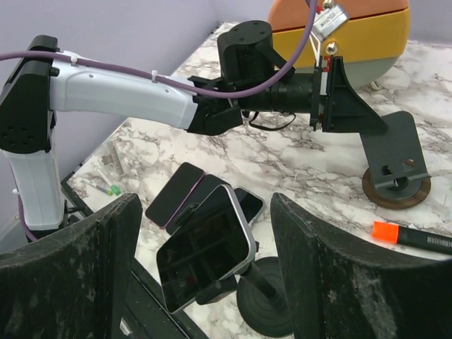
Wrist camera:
<question>Scanning the photo from its left edge to its right, does the centre come after or before the brown disc?</question>
<answer>Before</answer>
<question>Which half, top or bottom, does the brown disc occupy after the frame is given a three-quarter turn clockwise?</question>
<answer>Top</answer>
<question>Suppose the lens is sharp at the distance of the phone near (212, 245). Is the brown disc blurry from being behind the focus or in front of the focus?</question>
<answer>Behind the focus</answer>
<question>A robot reported the phone as the less distant object compared with the brown disc. Was that report accurate?</question>
<answer>Yes</answer>
